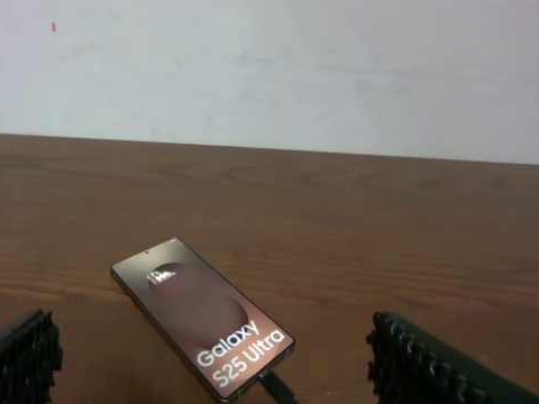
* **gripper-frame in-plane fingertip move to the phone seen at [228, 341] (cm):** right: 0.4, down: 14.7
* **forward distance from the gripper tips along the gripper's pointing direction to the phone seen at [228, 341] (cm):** 13.3
